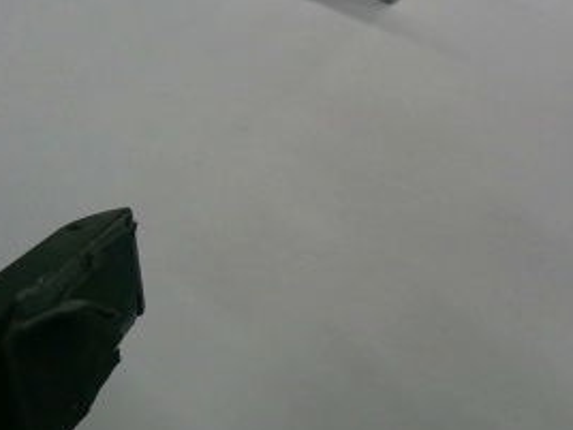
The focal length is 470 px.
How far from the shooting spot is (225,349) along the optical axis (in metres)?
0.176

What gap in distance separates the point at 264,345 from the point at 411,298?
2.31 inches

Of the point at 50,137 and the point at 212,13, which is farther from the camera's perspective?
the point at 212,13

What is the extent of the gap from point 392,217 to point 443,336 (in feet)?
0.174

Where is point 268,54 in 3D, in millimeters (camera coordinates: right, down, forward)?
(-9, -87, 252)

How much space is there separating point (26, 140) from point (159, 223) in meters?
0.093

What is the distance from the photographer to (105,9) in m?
0.288

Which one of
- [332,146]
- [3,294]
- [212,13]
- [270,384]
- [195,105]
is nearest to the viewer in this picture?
[3,294]

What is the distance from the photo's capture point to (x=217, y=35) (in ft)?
0.867

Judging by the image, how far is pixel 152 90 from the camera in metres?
0.248

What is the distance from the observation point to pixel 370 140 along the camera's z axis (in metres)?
0.215

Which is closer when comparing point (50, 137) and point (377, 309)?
point (377, 309)

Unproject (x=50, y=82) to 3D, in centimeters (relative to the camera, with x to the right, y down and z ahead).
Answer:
(-12.8, -7.3, 26.2)

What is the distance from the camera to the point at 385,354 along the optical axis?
16.8cm

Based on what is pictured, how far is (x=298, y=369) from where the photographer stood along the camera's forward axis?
17.0 cm

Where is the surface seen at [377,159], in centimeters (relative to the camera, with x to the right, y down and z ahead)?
(4.2, -2.5, 20.9)

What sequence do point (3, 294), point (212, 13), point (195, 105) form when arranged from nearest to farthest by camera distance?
point (3, 294)
point (195, 105)
point (212, 13)

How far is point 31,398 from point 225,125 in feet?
0.594

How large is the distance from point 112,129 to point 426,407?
192 mm

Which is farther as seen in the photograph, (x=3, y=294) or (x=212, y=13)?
(x=212, y=13)

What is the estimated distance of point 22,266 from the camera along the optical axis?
7.1 centimetres

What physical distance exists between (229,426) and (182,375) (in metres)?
0.026

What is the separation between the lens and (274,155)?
21.8cm
